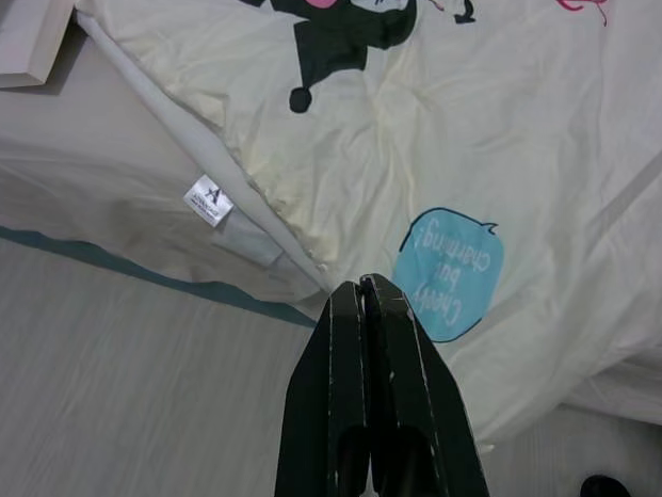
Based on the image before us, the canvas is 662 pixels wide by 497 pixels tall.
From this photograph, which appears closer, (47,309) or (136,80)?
(136,80)

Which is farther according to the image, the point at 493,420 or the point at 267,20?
the point at 267,20

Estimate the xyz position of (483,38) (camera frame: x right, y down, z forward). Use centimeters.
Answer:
(12.8, -17.5, 36.7)

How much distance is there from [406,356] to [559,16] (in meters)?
0.406

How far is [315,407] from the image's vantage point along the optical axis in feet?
0.225

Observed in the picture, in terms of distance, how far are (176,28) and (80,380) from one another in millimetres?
709

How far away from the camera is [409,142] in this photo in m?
0.331

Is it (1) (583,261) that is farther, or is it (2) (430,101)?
(2) (430,101)

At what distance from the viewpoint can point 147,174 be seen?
39.7cm

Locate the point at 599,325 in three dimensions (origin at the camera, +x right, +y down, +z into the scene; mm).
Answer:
(184, 53, 300)

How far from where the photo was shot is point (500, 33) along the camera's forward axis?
367 mm

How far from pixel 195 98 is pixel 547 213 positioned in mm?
276

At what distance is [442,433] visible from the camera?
64mm

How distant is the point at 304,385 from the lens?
0.241ft

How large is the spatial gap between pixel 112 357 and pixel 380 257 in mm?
714

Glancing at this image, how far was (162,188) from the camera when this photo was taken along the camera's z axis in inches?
15.70

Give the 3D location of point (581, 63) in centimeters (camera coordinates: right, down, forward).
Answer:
(20.0, -14.8, 34.9)

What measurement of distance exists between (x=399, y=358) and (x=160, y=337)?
0.847m

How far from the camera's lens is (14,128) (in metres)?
0.432

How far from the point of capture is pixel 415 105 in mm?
343

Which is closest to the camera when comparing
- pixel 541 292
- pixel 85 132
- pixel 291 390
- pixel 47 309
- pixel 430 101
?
pixel 291 390

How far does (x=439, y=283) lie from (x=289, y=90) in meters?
0.180

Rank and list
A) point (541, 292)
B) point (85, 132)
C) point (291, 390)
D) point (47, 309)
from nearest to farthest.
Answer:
point (291, 390)
point (541, 292)
point (85, 132)
point (47, 309)
